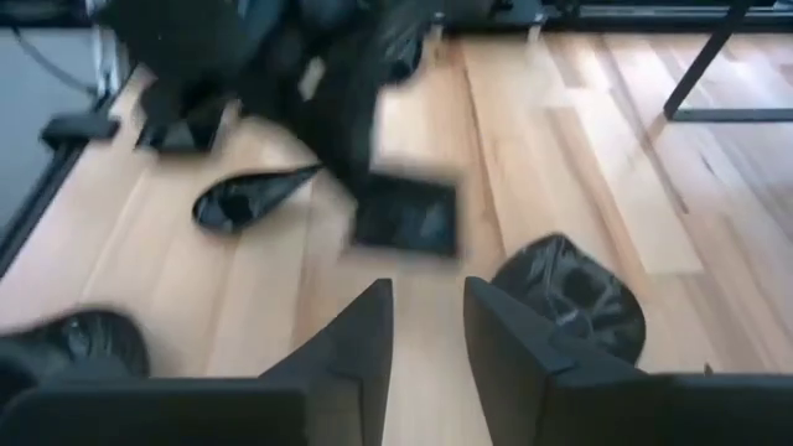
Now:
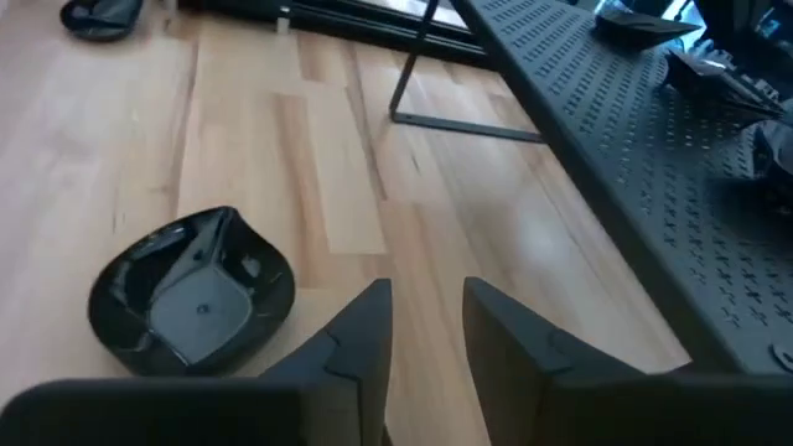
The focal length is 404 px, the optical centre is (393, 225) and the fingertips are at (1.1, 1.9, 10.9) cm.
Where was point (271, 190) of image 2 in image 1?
[573, 210]
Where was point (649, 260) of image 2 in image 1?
out of view
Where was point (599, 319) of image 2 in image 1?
out of view
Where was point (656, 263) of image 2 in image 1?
out of view
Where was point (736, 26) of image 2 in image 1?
out of view
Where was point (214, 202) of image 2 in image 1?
[533, 228]
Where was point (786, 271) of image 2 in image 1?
out of view
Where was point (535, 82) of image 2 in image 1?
out of view
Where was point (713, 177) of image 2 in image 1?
out of view
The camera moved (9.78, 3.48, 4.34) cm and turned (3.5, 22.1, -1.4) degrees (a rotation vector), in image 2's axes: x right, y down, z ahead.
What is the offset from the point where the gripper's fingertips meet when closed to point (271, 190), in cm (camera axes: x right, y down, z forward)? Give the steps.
Same point in image 1: (573, 210)
Lens distortion: small
Without the rotation = (573, 210) rotated by (-3.5, -22.1, 1.4) degrees = (406, 237)
Disparity in x = 406 - 271 = 135 px
Pixels from centre = 406 - 393 = 13 px
Depth = (focal length * move right - pixels from centre * move ahead) / disparity = (404 * 9.78 - 13 * 4.34) / 135 = (3951.12 - 56.42) / 135 = 3894.7 / 135 = 28.8 cm
Right of the camera = (x - centre x) * depth / focal length = (271 - 393) * 28.8 / 404 = -8.7 cm
Down from the camera = (y - centre y) * depth / focal length = (190 - 225) * 28.8 / 404 = -2.5 cm
Offset = (right, down, depth) - fingertips = (-8.7, -2.5, 28.8) - (1.1, 1.9, 10.9) = (-9.8, -4.4, 17.9) cm
Between the fingers? no
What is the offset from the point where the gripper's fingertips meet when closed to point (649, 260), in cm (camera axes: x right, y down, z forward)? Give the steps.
Same point in image 1: out of view, so can't triangulate
Depth by eye: about 14.4 cm
Right of the camera: about 9.3 cm
Down from the camera: about 1.3 cm
Offset = (right, down, depth) - fingertips = (9.3, 1.3, 14.4) - (1.1, 1.9, 10.9) = (8.2, -0.6, 3.5) cm
Between the fingers? no
